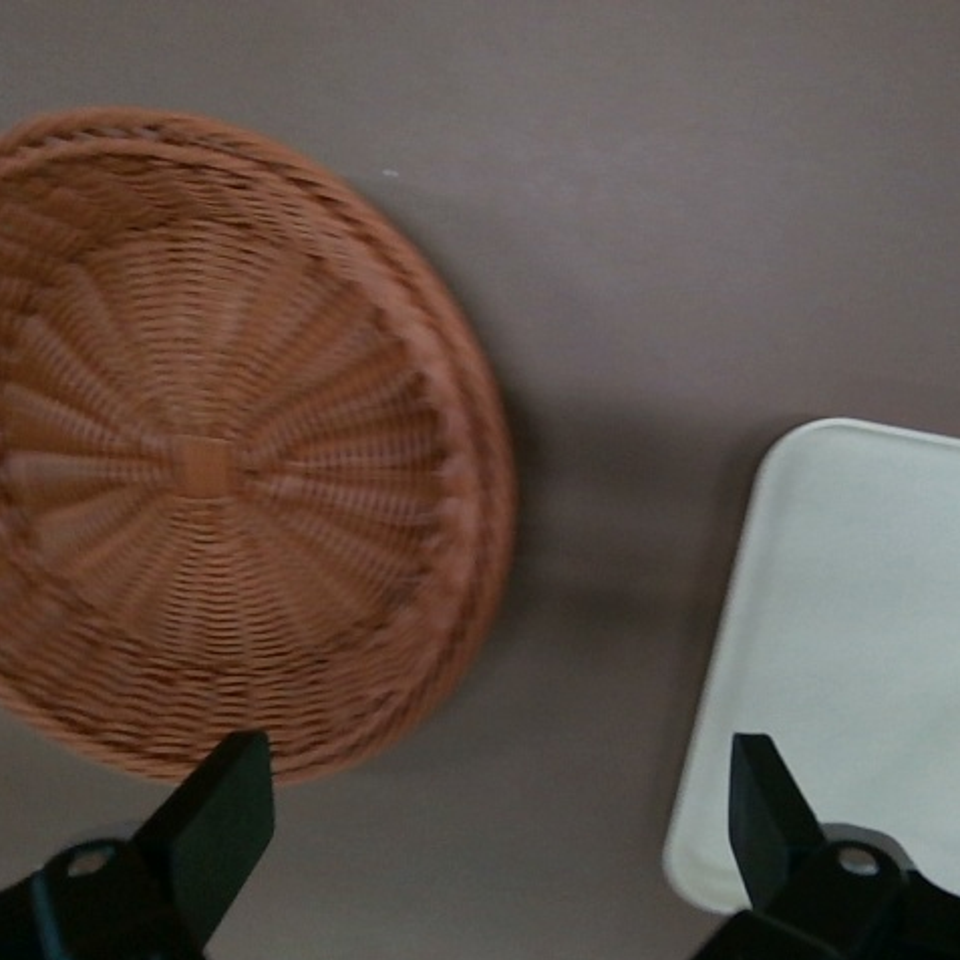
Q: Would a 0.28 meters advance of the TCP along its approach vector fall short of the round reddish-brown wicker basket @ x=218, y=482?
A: nope
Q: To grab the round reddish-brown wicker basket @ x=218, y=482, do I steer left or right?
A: I'm going with left.
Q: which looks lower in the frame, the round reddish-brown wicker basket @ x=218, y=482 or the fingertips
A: The fingertips are lower in the frame.
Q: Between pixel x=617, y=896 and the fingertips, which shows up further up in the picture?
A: In the picture, the fingertips appear further up.
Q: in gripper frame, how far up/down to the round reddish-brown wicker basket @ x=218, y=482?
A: The gripper should go 0.023 meters up.
